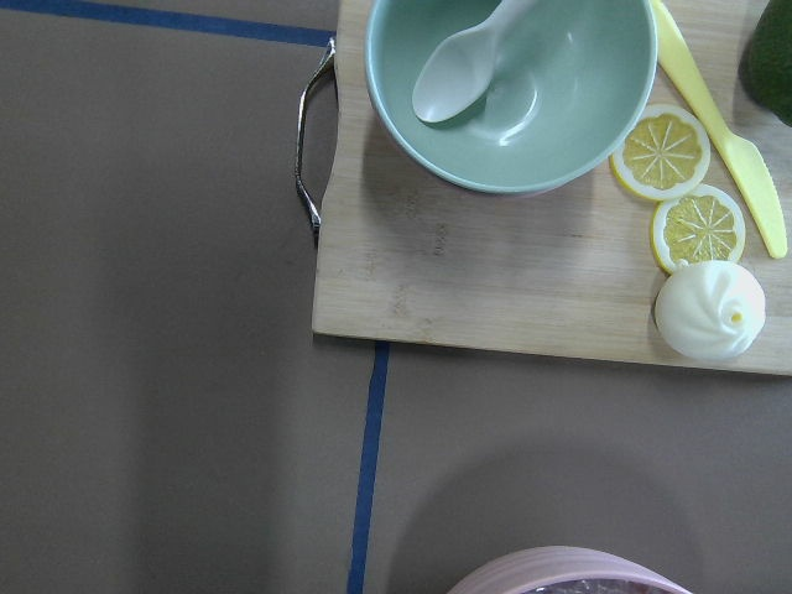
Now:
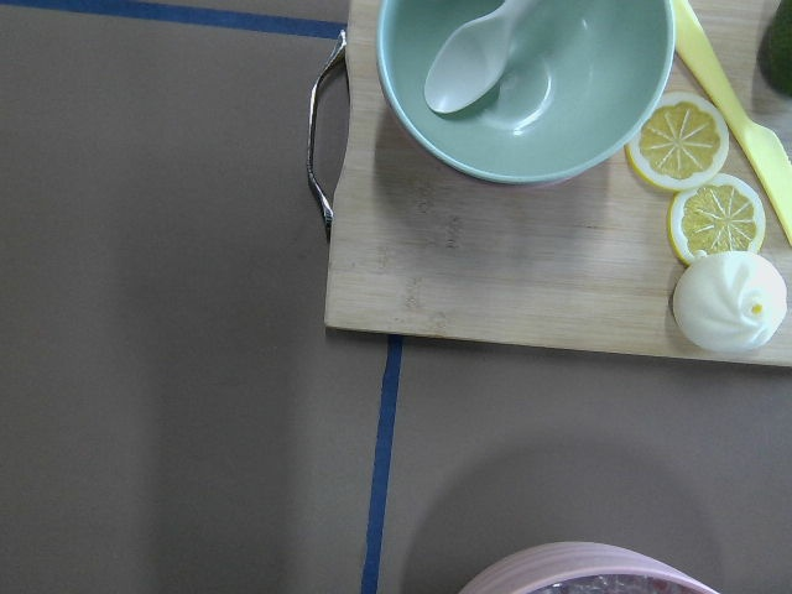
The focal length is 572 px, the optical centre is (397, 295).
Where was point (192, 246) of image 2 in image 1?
[179, 252]
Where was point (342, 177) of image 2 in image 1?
[330, 184]
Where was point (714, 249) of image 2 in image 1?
[695, 258]
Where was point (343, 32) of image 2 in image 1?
[332, 40]
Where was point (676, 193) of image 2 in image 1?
[658, 203]
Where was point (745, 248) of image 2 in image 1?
[726, 257]
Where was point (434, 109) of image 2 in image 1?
[422, 118]
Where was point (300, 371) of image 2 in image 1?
[286, 377]
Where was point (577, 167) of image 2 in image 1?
[561, 178]
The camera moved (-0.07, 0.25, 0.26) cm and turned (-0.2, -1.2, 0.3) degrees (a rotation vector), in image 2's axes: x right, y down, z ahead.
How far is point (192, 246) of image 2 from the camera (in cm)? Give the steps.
In image 1: (179, 252)
Lens distortion: small
With the camera's turn undone = (179, 252) rotated by (0.2, 1.2, -0.3) degrees = (192, 251)
Disparity in y = 251 - 246 = 5 px, too small to triangulate
Estimated depth: about 34.4 cm
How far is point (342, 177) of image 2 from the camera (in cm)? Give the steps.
In image 1: (330, 184)
Lens distortion: small
With the camera's turn undone = (330, 184) rotated by (0.2, 1.2, -0.3) degrees = (341, 182)
Disparity in y = 182 - 177 = 5 px, too small to triangulate
Estimated depth: about 33.5 cm
